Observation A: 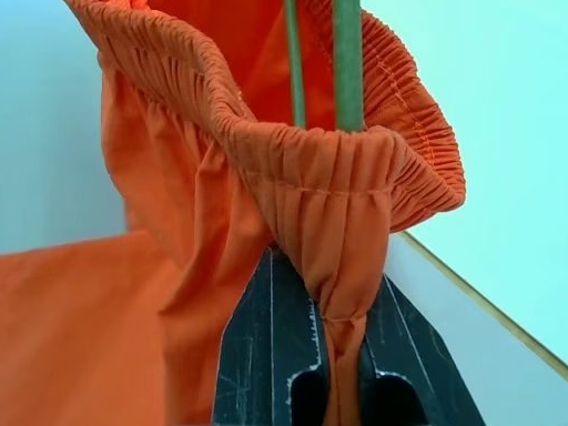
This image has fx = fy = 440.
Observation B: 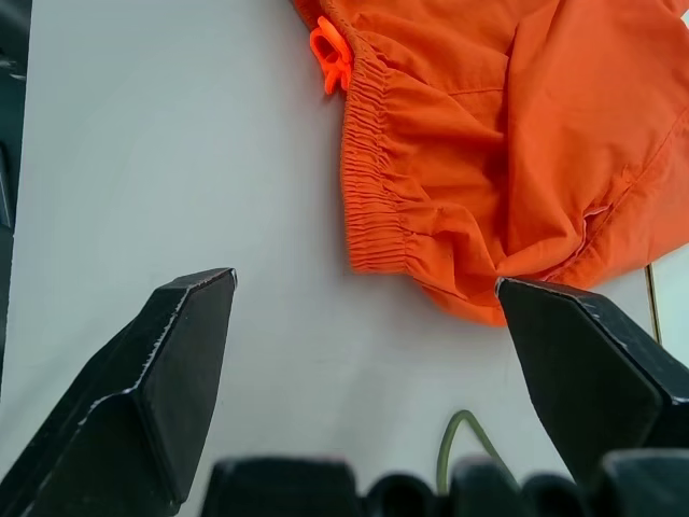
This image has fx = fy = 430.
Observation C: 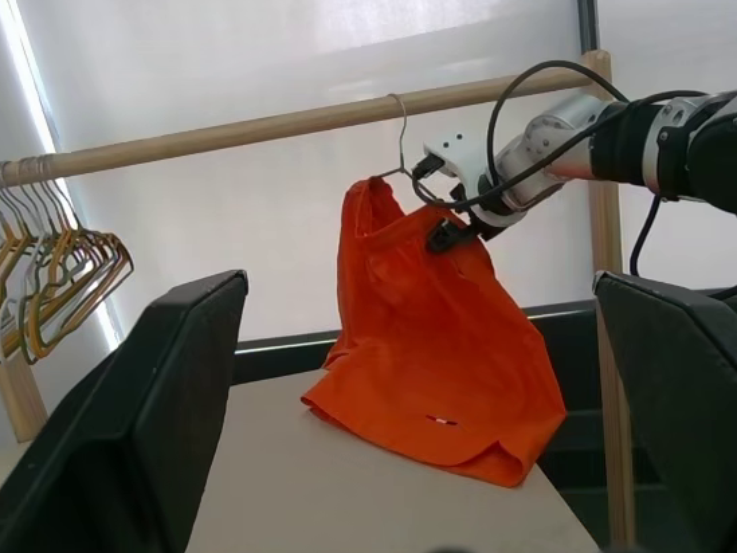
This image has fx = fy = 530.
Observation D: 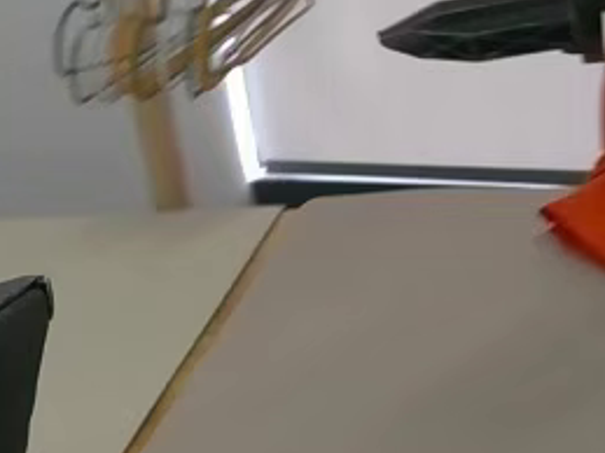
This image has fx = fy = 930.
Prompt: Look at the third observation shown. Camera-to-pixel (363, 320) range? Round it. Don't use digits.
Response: sixty-seven centimetres

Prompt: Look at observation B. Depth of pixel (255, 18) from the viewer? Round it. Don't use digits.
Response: twenty centimetres

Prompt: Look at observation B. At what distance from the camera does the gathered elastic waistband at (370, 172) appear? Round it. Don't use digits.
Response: nineteen centimetres

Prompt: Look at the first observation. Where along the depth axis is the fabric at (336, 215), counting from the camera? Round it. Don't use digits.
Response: six centimetres

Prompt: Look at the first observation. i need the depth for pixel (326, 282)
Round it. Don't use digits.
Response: seven centimetres

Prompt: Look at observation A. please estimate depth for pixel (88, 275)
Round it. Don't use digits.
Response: twenty-three centimetres

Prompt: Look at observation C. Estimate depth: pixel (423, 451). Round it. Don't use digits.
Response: forty-eight centimetres

